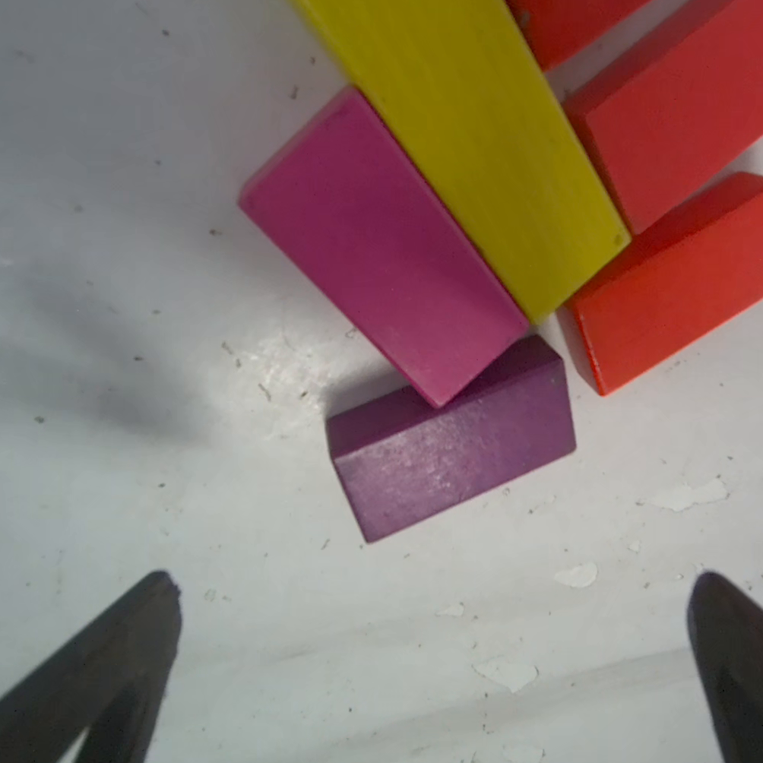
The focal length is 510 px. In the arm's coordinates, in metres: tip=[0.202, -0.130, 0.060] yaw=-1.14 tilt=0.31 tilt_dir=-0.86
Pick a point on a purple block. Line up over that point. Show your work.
Purple block: at (418, 459)
Going straight down, the gripper lands at: (401, 488)
Error right in the image ≈ 0.004 m
Error up in the image ≈ 0.007 m
Image right, in the arm's axes = (cos(yaw), sin(yaw)) = (cos(-1.14), sin(-1.14)) = (0.418, -0.909)
Image up, in the arm's axes = (-sin(yaw), cos(yaw)) = (0.909, 0.418)
Move = error right × image right + error up × image up = 0.004 × (0.418, -0.909) + 0.007 × (0.909, 0.418) = (0.008, -0.001) m
Target = tip + move = (0.202, -0.130) + (0.008, -0.001) = (0.210, -0.131) m
Length of the move = √(0.008² + (-0.001)²) = 0.008 m
Already lined up (within 0.02 m)? 0.008 < 0.02, so yes
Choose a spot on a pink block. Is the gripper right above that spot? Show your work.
Pink block: at (342, 202)
Going straight down, the gripper lands at: (401, 488)
Error right in the image ≈ -0.009 m
Error up in the image ≈ 0.065 m
Image right, in the arm's axes = (cos(yaw), sin(yaw)) = (cos(-1.14), sin(-1.14)) = (0.418, -0.909)
Image up, in the arm's axes = (-sin(yaw), cos(yaw)) = (0.909, 0.418)
Move = error right × image right + error up × image up = -0.009 × (0.418, -0.909) + 0.065 × (0.909, 0.418) = (0.055, 0.035) m
Target = tip + move = (0.202, -0.130) + (0.055, 0.035) = (0.257, -0.095) m
Length of the move = √(0.055² + 0.035²) = 0.065 m
Lined up (within 0.02 m)? 0.065 ≥ 0.02, so no
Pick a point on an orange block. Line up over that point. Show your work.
Orange block: at (707, 263)
Going straight down, the gripper lands at: (401, 488)
Error right in the image ≈ 0.077 m
Error up in the image ≈ 0.046 m
Image right, in the arm's axes = (cos(yaw), sin(yaw)) = (cos(-1.14), sin(-1.14)) = (0.418, -0.909)
Image up, in the arm's axes = (-sin(yaw), cos(yaw)) = (0.909, 0.418)
Move = error right × image right + error up × image up = 0.077 × (0.418, -0.909) + 0.046 × (0.909, 0.418) = (0.074, -0.051) m
Target = tip + move = (0.202, -0.130) + (0.074, -0.051) = (0.276, -0.181) m
Length of the move = √(0.074² + (-0.051)²) = 0.090 m
Already lined up (within 0.02 m)? 0.090 ≥ 0.02, so no
